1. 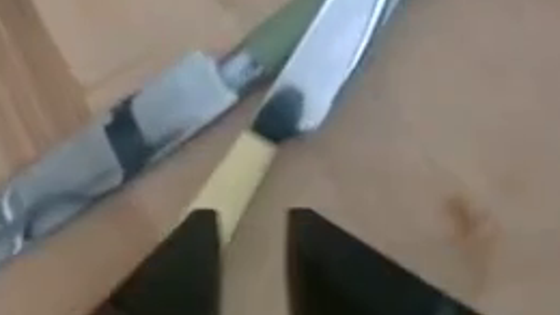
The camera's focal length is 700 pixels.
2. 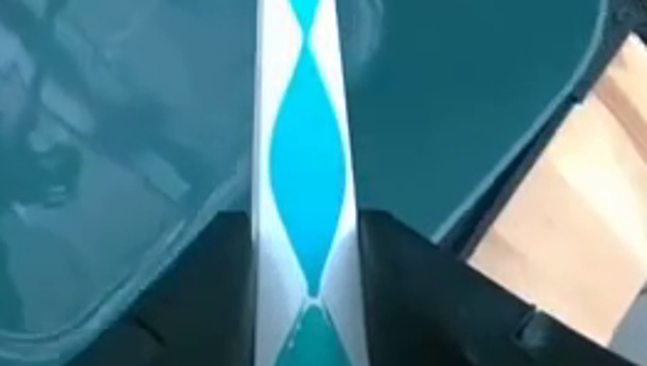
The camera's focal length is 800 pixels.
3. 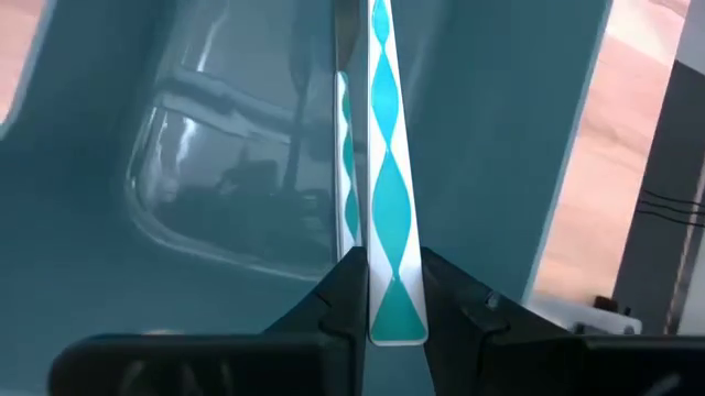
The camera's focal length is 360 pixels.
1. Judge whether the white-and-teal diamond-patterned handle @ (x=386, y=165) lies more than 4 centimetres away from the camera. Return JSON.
{"value": true}
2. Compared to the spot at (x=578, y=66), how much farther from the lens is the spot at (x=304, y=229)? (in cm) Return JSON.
{"value_cm": 8}
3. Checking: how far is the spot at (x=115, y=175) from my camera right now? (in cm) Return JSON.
{"value_cm": 18}
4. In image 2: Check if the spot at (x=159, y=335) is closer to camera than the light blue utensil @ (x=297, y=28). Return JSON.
{"value": true}
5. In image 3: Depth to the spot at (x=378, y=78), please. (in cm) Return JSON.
{"value_cm": 11}
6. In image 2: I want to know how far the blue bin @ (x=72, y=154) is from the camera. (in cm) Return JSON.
{"value_cm": 32}
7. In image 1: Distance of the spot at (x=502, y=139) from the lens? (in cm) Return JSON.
{"value_cm": 18}
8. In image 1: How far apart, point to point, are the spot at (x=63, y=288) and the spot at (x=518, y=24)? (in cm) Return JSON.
{"value_cm": 13}
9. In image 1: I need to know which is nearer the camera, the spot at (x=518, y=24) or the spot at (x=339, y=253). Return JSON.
{"value": "spot at (x=339, y=253)"}
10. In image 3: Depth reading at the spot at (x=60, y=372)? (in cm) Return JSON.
{"value_cm": 4}
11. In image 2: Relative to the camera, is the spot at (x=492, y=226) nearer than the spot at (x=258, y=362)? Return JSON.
{"value": false}
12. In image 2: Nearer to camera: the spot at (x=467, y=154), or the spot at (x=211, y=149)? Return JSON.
{"value": "spot at (x=467, y=154)"}
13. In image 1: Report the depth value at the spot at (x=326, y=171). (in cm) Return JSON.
{"value_cm": 18}
